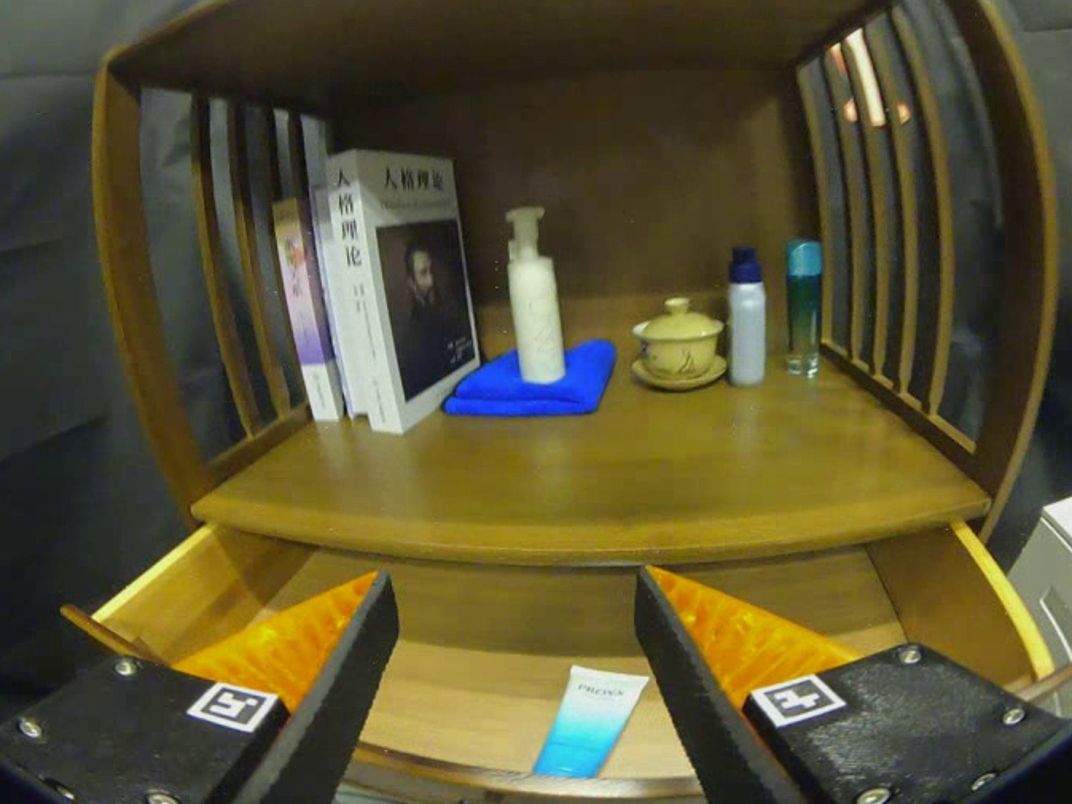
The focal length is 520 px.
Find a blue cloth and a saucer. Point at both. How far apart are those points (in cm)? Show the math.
Blue cloth: at (491, 395), depth ~ 46.9 cm
Saucer: at (682, 382), depth ~ 45.1 cm
Offset across the image ~ 17.2 cm
Depth offset = 46.9 - 45.1 = 1.8 cm
Distance = sqrt(offset across the image**2 + depth offset**2) = sqrt(17.2**2 + 1.8**2) = 17.3 cm
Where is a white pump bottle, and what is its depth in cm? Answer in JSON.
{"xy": [534, 287], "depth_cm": 47.8}
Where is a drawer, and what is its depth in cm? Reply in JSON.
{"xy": [505, 621], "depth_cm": 32.9}
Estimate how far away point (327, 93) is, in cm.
45.7
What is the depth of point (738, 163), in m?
0.496
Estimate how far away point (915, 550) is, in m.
0.236
